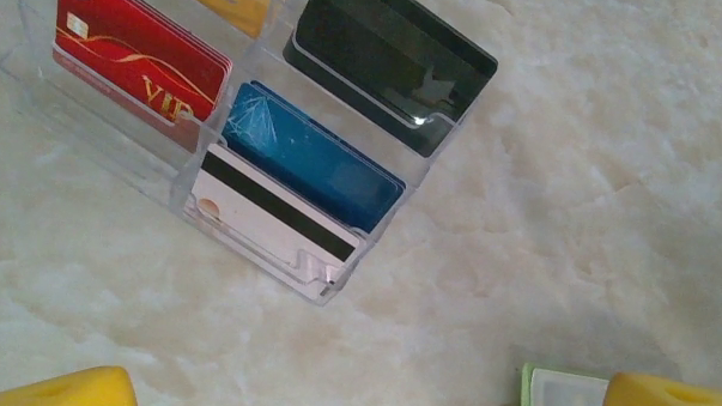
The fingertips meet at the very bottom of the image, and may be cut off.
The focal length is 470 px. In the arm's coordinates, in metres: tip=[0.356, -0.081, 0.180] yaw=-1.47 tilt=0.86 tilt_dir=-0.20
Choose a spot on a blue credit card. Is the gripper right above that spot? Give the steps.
Blue credit card: at (267, 129)
Where the gripper would land: (261, 395)
Error right in the picture ≈ -0.015 m
Error up in the picture ≈ 0.116 m
Picture right, in the arm's axes = (cos(yaw), sin(yaw)) = (cos(-1.47), sin(-1.47)) = (0.101, -0.995)
Picture up, in the arm's axes = (-sin(yaw), cos(yaw)) = (0.995, 0.101)
Move = error right * picture right + error up * picture up = -0.015 * (0.101, -0.995) + 0.116 * (0.995, 0.101) = (0.114, 0.027) m
Goal = tip + move = (0.356, -0.081) + (0.114, 0.027) = (0.470, -0.054) m
Length of the move = sqrt(0.114^2 + 0.027^2) = 0.117 m
Lined up (within 0.02 m)? 0.117 >= 0.02, so no
